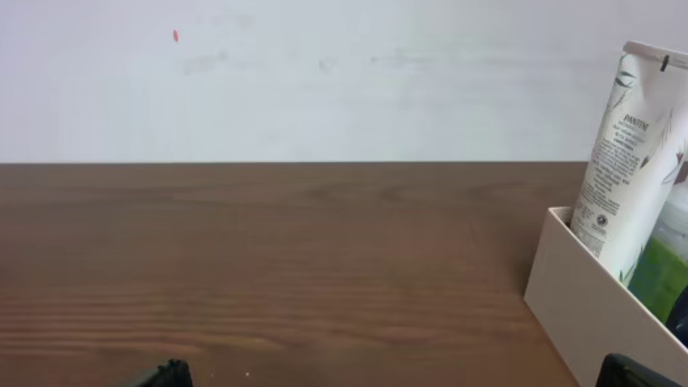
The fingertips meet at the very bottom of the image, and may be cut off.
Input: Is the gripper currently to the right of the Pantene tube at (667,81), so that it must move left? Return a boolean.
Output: False
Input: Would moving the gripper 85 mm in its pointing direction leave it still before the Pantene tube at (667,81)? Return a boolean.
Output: True
